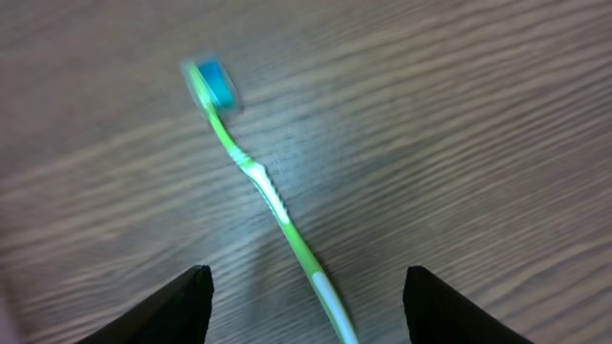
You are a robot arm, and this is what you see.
For the jaws to reach the toothbrush, they need to travel 5.1 cm left, 3.9 cm up and 10.7 cm forward.
